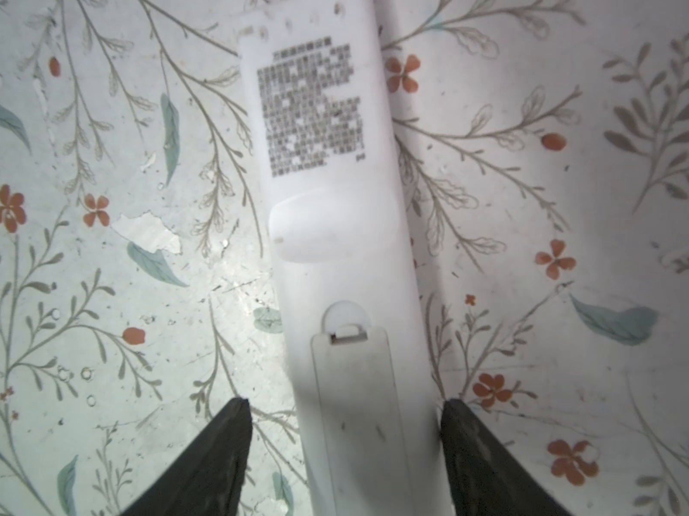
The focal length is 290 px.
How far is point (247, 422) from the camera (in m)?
0.094
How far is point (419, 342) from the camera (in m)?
0.093
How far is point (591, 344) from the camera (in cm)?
10.2
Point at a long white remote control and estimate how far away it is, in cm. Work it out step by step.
Position in the image: (310, 54)
Endpoints: (274, 272), (410, 250)
Span in the image = sqrt((410 - 274)**2 + (272 - 250)**2) = 138 px
Real span ~ 4.6 cm
Distance = focal length * real span / span in the image = 290 * 4.6 / 138 = 9.7 cm
